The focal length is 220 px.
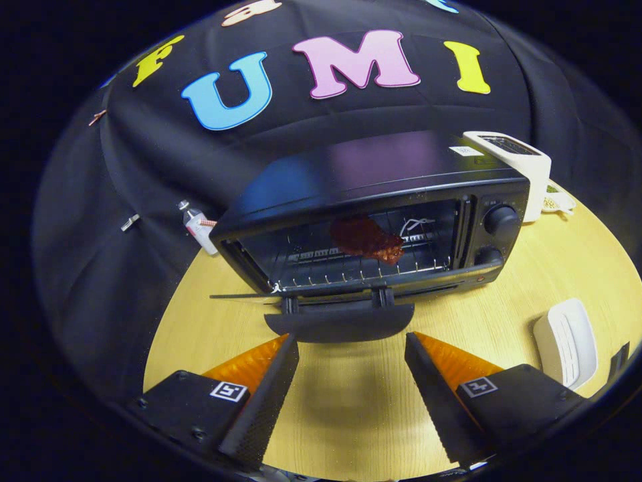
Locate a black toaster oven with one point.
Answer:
[381,201]

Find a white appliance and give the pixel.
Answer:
[536,179]

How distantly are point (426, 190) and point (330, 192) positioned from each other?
81 millimetres

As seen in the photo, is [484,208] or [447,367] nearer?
[447,367]

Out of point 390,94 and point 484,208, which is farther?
point 390,94

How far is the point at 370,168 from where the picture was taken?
207mm

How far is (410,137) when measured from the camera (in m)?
0.277

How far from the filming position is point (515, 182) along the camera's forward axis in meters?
0.123

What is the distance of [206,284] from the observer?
0.459 metres

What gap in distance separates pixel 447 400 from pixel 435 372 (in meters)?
0.024

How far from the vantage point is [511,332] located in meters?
0.167

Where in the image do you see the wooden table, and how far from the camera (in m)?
[348,409], 0.176 m

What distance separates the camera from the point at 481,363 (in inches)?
2.90

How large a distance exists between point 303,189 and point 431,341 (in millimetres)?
185

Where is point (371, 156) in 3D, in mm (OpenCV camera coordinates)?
(56, -114, 236)

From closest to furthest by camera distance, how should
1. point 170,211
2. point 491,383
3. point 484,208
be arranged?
point 491,383
point 484,208
point 170,211

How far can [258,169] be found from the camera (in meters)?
0.708

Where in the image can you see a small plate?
(558, 201)

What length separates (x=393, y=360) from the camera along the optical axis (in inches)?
8.26

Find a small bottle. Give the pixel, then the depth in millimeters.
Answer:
(199,225), 497 millimeters

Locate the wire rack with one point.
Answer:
[354, 270]

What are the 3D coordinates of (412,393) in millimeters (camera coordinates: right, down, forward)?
(94, 192, 168)

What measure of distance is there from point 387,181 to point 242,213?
0.144 m
